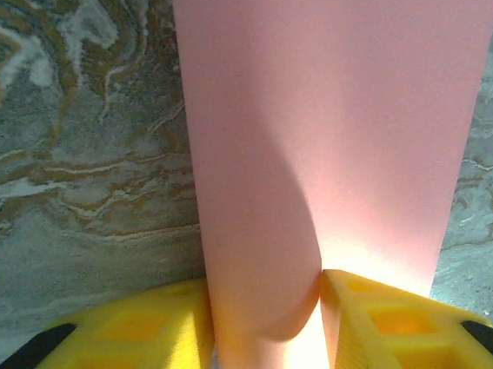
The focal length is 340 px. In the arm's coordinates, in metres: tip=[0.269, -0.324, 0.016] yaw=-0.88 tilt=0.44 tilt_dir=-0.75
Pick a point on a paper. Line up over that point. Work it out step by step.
Paper: pixel (325, 108)
Where the gripper would land: (264, 289)
Offset right in the picture ≈ 0.015 m
Offset up in the picture ≈ 0.048 m
Picture right, in the arm's axes = (cos(yaw), sin(yaw)) = (cos(-0.88), sin(-0.88)) = (0.637, -0.771)
Picture up, in the arm's axes = (-sin(yaw), cos(yaw)) = (0.771, 0.637)
Move = offset right · picture right + offset up · picture up = 0.015 · (0.637, -0.771) + 0.048 · (0.771, 0.637) = (0.047, 0.019) m
New position = tip + move = (0.269, -0.324) + (0.047, 0.019) = (0.316, -0.305) m
Length of the move = √(0.047² + 0.019²) = 0.051 m
Lined up before the move (within 0.02 m)? 0.051 ≥ 0.02, so no
